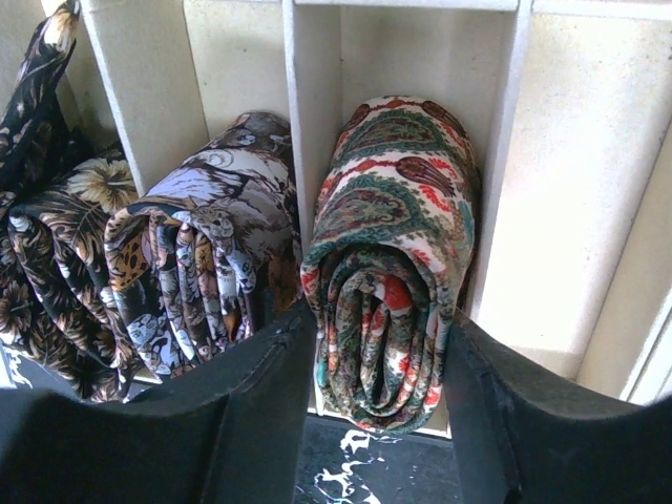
the depth at the patterned cloth at [389, 256] (inches)? Round it. Answer in a sentence. The distance between the camera and the patterned cloth at [389, 256] comes out to 5 in.
